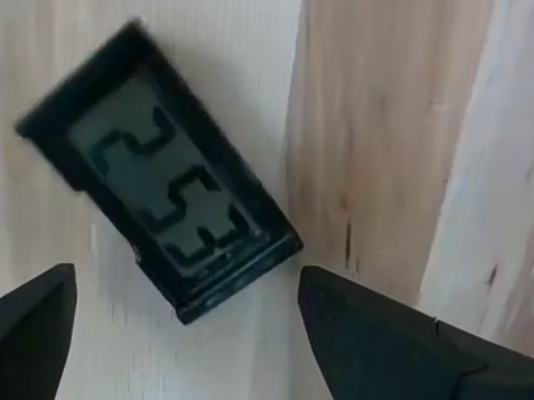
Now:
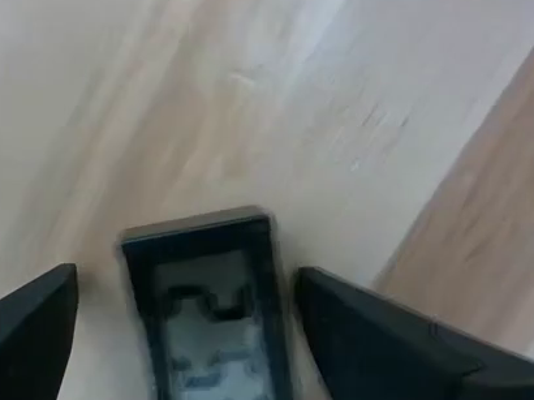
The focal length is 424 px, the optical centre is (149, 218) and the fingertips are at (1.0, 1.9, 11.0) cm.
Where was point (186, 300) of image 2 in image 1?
[114, 148]
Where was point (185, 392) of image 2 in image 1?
[157, 235]
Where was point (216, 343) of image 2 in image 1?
[164, 175]
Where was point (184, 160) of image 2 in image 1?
[51, 19]
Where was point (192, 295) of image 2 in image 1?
[116, 142]
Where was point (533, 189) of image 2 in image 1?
out of view
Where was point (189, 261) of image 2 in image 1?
[95, 109]
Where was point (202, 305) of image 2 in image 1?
[130, 145]
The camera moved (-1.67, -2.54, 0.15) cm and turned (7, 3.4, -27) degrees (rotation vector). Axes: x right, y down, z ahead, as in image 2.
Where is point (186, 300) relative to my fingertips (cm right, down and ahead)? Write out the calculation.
Match in image 1: (114, 148)
Lens distortion: small
Without the rotation = (114, 148) rotated by (-7, -3.4, 27) degrees = (114, 184)
Parallax in y = 184 - 300 = -116 px
Pixels from centre = 184 - 218 = -34 px
Depth = (focal length * move down - pixels from centre * move ahead) / parallax = (424 * (-2.54) - (-34) * 0.15) / (-116) = (-1076.96 - (-5.1)) / (-116) = -1071.86 / (-116) = 9.2 cm
Right of the camera = (x - centre x) * depth / focal length = (186 - 149) * 9.2 / 424 = 0.8 cm
Down from the camera = (y - centre y) * depth / focal length = (300 - 218) * 9.2 / 424 = 1.8 cm
From the fingertips = (right, down, depth) - fingertips = (0.8, 1.8, 9.2) - (1.0, 1.9, 11.0) = (-0.2, -0.1, -1.8) cm
Would the fingertips close on that exact spot? yes
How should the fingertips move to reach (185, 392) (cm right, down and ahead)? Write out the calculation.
Match in image 1: (157, 235)
Lens distortion: small
Without the rotation = (157, 235) rotated by (-7, -3.4, 27) degrees = (112, 281)
Parallax in y = 281 - 392 = -111 px
Pixels from centre = 281 - 218 = 63 px
Depth = (focal length * move down - pixels from centre * move ahead) / parallax = (424 * (-2.54) - 63 * 0.15) / (-111) = (-1076.96 - 9.45) / (-111) = -1086.41 / (-111) = 9.8 cm
Right of the camera = (x - centre x) * depth / focal length = (185 - 149) * 9.8 / 424 = 0.8 cm
Down from the camera = (y - centre y) * depth / focal length = (392 - 218) * 9.8 / 424 = 4.0 cm
From the fingertips = (right, down, depth) - fingertips = (0.8, 4.0, 9.8) - (1.0, 1.9, 11.0) = (-0.2, 2.1, -1.2) cm
Would the fingertips close on that exact spot? maybe
